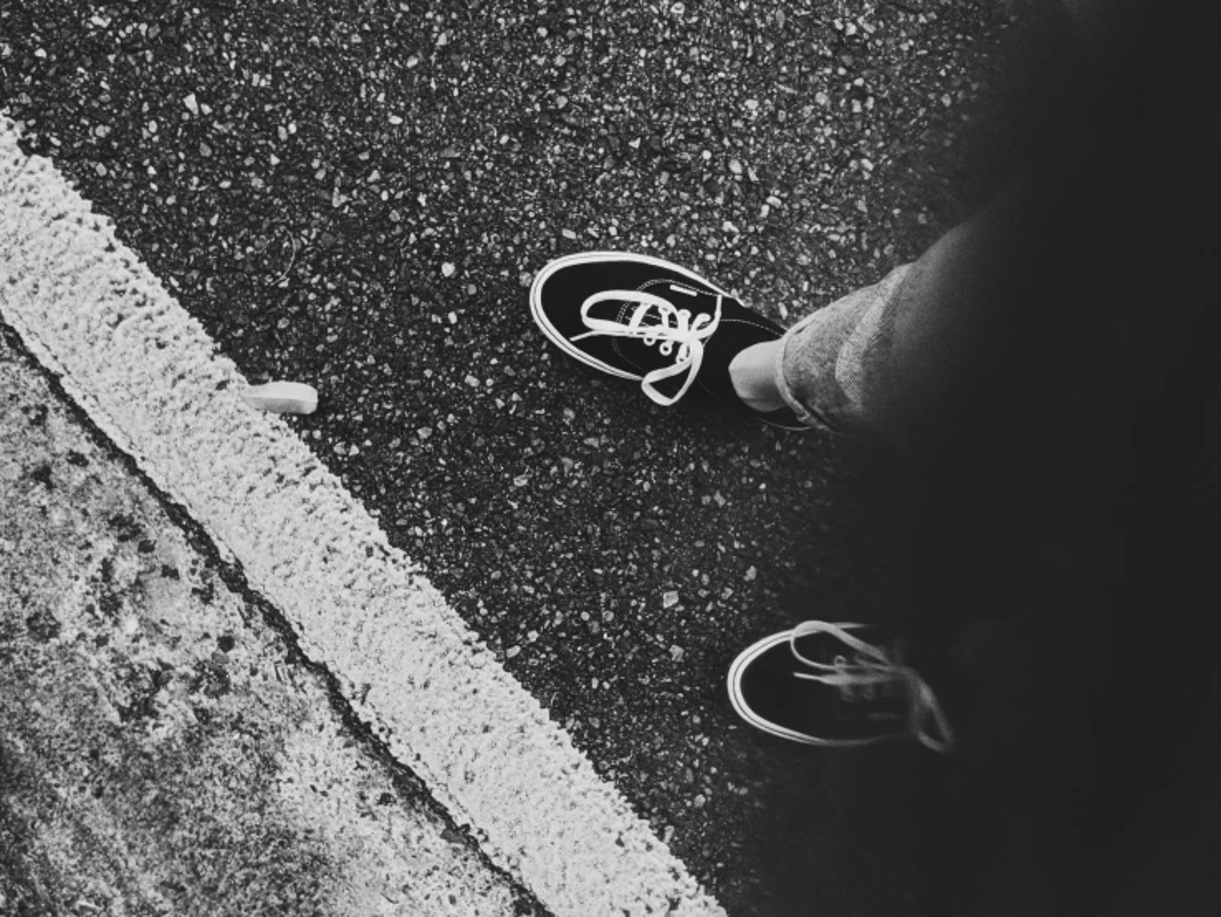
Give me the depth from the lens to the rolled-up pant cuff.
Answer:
0.957 meters
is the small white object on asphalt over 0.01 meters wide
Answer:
Yes
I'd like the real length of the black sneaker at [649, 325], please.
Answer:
0.293 meters
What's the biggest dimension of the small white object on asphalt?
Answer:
0.069 meters
